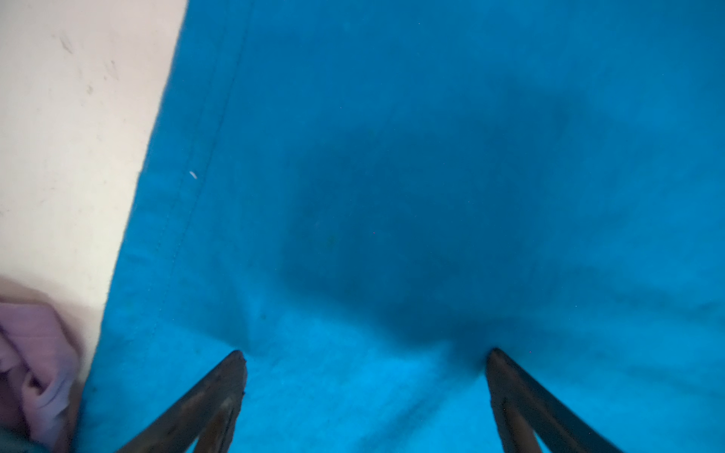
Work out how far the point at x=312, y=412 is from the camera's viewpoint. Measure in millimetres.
Approximately 108 millimetres.
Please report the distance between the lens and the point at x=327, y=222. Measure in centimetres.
Approximately 9.2 centimetres.
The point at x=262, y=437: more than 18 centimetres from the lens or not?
Nope.
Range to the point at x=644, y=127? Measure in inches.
Approximately 3.0 inches.
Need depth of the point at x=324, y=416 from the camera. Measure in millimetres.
Approximately 107 millimetres.
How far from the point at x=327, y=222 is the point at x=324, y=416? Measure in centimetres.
Approximately 7.8 centimetres.
